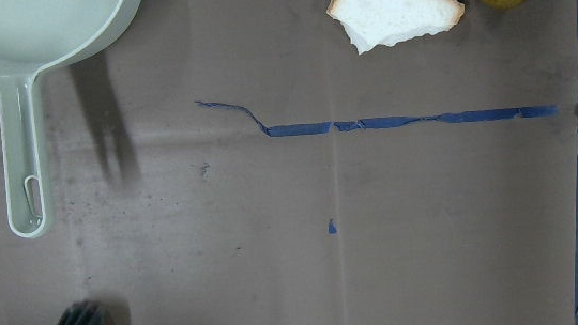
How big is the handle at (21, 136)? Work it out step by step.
True span ≈ 12.9 cm
Edge pixels: (14, 76), (34, 237)
Span in the image = √((34 − 14)² + (237 − 76)²) = 162 px
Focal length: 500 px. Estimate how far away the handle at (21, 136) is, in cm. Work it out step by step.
Depth = focal length × true span / span in the image = 500 × 12.9 / 162 = 39.8 cm
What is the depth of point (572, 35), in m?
0.45
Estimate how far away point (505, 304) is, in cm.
49.1
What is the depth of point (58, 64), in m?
0.39
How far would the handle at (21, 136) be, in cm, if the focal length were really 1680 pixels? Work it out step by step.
Depth = focal length × true span / span in the image = 1680 × 12.9 / 162 = 133.8 cm
